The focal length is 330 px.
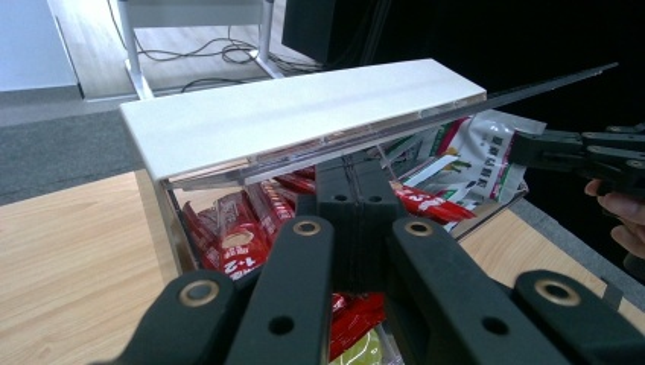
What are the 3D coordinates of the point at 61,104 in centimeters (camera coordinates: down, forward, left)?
(-35.2, 146.4, 116.7)

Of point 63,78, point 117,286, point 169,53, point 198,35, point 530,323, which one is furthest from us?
point 198,35

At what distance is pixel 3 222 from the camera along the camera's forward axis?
1.234 feet

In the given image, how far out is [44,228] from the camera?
380mm

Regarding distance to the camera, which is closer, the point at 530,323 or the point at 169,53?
the point at 530,323

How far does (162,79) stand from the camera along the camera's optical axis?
176.7 centimetres

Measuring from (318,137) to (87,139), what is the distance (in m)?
1.522

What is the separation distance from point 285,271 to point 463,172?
22.7 centimetres

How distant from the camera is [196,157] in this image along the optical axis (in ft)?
0.506

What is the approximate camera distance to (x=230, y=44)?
2226 millimetres

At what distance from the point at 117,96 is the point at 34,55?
0.326m

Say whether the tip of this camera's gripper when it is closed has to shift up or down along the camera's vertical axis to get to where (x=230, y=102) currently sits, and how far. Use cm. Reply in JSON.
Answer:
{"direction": "up", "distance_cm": 4.9}

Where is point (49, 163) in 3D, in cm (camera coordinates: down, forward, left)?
(-7.2, 122.5, 102.3)

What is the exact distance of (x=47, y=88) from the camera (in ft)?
4.657

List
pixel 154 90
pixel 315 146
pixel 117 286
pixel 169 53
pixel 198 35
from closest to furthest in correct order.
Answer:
pixel 315 146 → pixel 117 286 → pixel 154 90 → pixel 169 53 → pixel 198 35

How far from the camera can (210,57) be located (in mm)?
2058

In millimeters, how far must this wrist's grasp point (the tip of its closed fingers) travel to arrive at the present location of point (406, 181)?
127

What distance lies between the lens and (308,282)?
61 mm

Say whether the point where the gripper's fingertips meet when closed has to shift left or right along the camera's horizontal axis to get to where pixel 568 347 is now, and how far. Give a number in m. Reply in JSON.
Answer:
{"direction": "right", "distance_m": 0.027}

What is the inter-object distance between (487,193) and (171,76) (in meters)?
1.921

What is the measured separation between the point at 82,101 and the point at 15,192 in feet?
1.883

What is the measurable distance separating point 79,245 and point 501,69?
47.58 inches

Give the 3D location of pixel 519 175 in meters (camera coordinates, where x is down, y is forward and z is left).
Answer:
(-0.005, 0.251, -0.151)

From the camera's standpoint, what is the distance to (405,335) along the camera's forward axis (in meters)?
0.071

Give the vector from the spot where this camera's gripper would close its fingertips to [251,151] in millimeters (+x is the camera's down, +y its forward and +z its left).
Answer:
(-18, 53, 45)

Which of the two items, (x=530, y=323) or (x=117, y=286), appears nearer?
(x=530, y=323)

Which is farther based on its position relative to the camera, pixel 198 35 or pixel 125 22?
pixel 198 35
